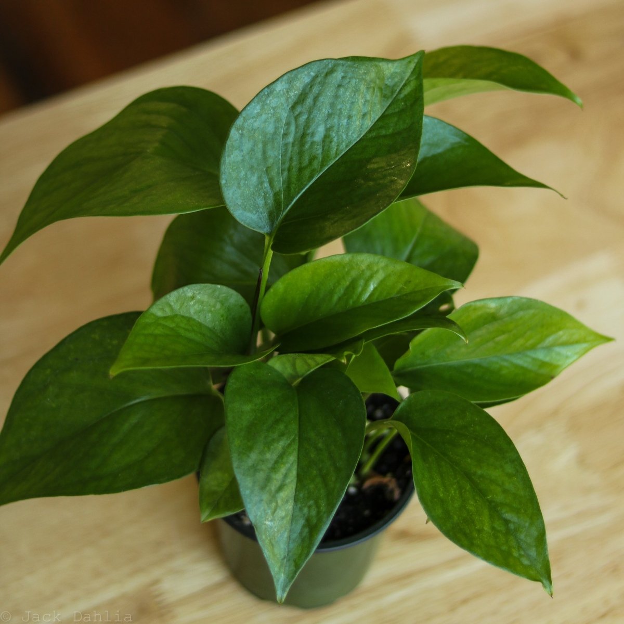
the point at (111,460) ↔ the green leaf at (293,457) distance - 0.09m
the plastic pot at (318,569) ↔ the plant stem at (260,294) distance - 0.16m
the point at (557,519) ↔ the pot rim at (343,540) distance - 0.18m
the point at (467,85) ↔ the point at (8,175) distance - 0.39m
